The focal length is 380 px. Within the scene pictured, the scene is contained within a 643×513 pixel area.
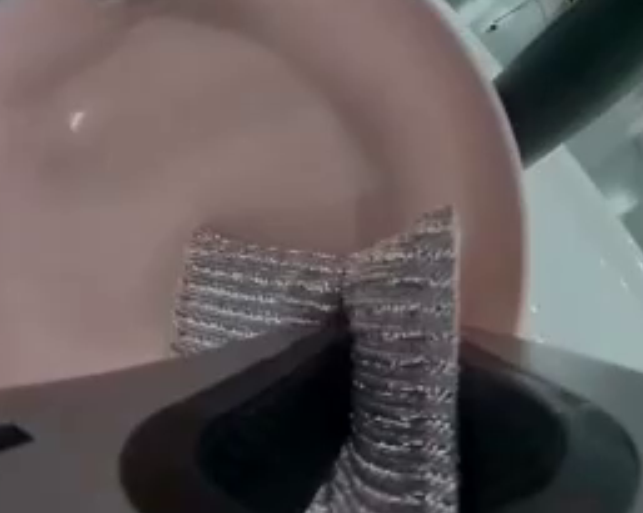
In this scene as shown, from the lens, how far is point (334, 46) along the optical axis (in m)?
0.12

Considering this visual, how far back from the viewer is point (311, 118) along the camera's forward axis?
13.6 cm

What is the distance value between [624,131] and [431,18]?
254.6 cm

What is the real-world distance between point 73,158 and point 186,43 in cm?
7.0

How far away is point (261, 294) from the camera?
0.414 ft

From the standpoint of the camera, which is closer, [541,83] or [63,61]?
[541,83]

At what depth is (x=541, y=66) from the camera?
99 millimetres

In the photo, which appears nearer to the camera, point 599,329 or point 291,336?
point 291,336

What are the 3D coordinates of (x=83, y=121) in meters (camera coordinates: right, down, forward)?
(-0.108, -0.053, 0.152)

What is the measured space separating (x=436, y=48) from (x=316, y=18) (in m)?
0.05

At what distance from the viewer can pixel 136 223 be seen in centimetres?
15.0

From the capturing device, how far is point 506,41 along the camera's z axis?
4.751 ft

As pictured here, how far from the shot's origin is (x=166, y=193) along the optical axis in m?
0.15

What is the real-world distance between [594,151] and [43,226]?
1885 millimetres

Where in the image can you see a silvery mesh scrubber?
[406, 369]

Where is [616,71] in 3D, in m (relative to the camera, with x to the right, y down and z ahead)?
(0.092, -0.053, 0.085)

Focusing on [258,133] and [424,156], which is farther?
[258,133]

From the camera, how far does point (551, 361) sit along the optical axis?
7.3 cm
